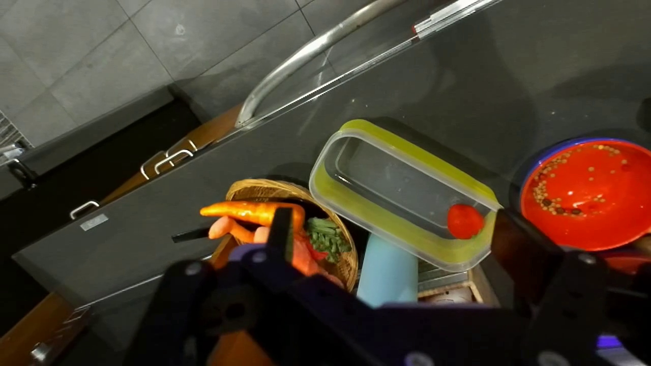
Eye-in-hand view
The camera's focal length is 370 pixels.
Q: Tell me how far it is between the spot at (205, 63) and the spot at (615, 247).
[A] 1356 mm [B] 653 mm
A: A
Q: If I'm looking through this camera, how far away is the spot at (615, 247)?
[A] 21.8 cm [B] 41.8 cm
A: B
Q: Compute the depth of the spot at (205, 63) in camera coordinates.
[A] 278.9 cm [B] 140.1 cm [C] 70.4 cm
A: B
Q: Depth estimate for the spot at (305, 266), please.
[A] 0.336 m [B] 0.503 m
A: B
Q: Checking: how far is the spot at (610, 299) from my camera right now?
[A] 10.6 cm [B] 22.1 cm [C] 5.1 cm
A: A
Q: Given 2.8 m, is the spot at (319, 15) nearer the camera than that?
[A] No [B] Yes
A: B
